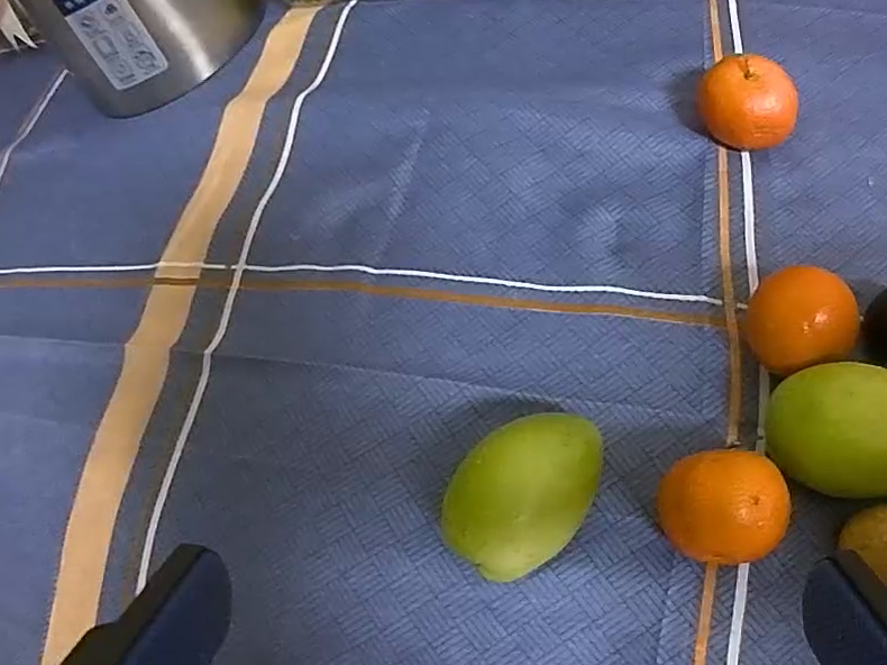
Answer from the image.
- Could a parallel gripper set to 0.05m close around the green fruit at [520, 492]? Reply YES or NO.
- YES
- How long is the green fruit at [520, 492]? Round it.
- approx. 0.05m
